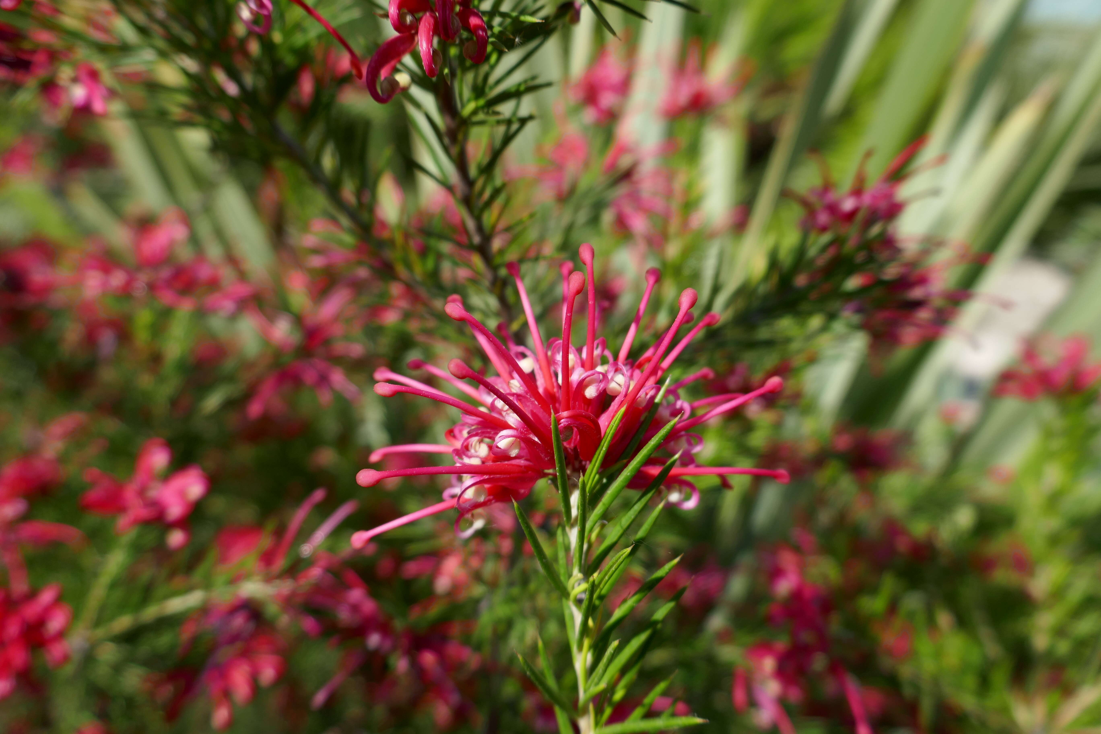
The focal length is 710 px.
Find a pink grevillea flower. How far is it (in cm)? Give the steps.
Pixel: (564, 400)
Opposite edges: (359, 472), (778, 380)
Size in the image = √((778 - 359)² + (472 - 380)²) = 429 px
Real size ≈ 5.5 cm
Depth = focal length × real size / size in the image = 710 × 5.5 / 429 = 9.1 cm
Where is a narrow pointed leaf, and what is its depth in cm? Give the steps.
Pixel: (630, 516)
Opposite edges: (589, 571), (675, 457)
Size in the image = √((675 - 589)² + (571 - 457)²) = 143 px
Real size ≈ 1.6 cm
Depth = focal length × real size / size in the image = 710 × 1.6 / 143 = 7.9 cm
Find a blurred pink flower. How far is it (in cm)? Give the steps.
Pixel: (149, 493)
Opposite edges: (84, 493), (205, 494)
Size in the image = √((205 - 84)² + (494 - 493)²) = 121 px
Real size ≈ 2.8 cm
Depth = focal length × real size / size in the image = 710 × 2.8 / 121 = 16.4 cm
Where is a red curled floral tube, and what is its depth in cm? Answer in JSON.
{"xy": [388, 67], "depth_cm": 8.2}
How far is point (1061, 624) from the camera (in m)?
0.20
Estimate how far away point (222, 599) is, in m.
0.15
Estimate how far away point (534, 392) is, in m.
0.09
